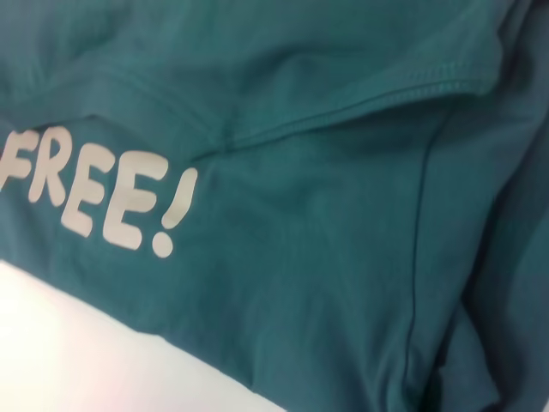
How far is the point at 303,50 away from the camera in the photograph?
0.801 ft

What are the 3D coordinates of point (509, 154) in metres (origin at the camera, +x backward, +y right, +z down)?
(-0.205, 0.089, -0.021)

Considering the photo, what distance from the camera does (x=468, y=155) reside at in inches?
8.32

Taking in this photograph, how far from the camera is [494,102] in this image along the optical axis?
210 millimetres

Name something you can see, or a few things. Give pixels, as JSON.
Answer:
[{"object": "shirt", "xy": [232, 283]}, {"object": "lettering", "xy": [124, 197]}]

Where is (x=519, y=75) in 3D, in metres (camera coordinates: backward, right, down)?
(-0.205, 0.093, -0.052)

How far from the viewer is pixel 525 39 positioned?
205 millimetres

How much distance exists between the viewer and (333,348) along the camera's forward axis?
0.719 feet

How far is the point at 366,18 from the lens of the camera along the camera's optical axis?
0.759ft

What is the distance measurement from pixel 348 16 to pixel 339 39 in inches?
0.41

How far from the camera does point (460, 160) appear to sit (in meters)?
0.213

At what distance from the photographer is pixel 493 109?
21.0 cm
